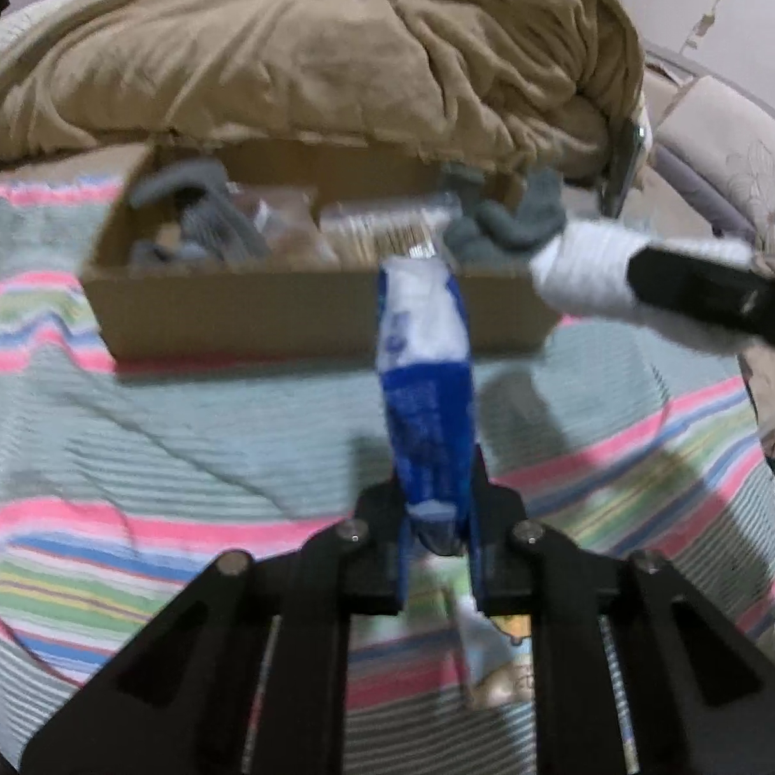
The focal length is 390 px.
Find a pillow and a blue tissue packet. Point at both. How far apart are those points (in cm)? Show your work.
Pillow: at (695, 190), depth ≈ 95.8 cm
Blue tissue packet: at (444, 418), depth ≈ 7.2 cm
Offset in the image plane ≈ 99.1 cm
Depth offset = 95.8 - 7.2 = 88.6 cm
Distance = √(offset in the image plane² + depth offset²) = √(99.1² + 88.6²) = 132.9 cm
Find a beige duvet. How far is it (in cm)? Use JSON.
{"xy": [497, 58], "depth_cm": 39.1}
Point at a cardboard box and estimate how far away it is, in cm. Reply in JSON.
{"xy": [242, 311], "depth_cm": 14.9}
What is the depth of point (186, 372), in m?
0.16
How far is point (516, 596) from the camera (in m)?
0.07
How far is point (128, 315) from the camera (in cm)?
12.8
